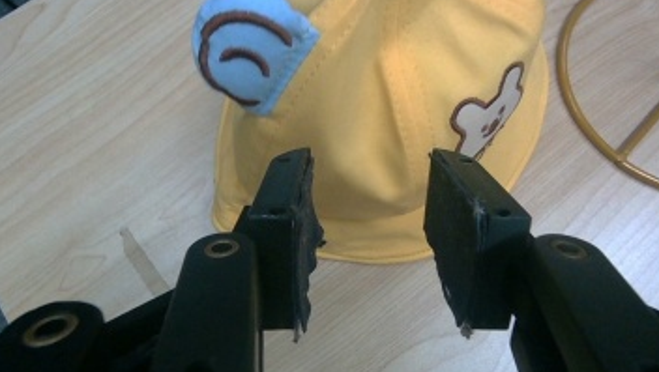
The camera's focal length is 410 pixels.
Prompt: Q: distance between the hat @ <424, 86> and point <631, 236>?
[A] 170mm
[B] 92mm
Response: [A] 170mm

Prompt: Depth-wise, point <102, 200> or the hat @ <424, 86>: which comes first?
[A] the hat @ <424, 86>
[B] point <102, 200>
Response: [A] the hat @ <424, 86>

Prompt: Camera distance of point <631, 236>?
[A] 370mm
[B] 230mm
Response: [B] 230mm

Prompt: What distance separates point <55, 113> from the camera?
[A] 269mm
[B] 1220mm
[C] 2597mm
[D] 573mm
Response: [A] 269mm

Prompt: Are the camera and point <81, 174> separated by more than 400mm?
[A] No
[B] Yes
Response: [A] No

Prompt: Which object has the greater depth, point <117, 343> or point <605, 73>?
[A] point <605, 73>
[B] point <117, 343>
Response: [A] point <605, 73>

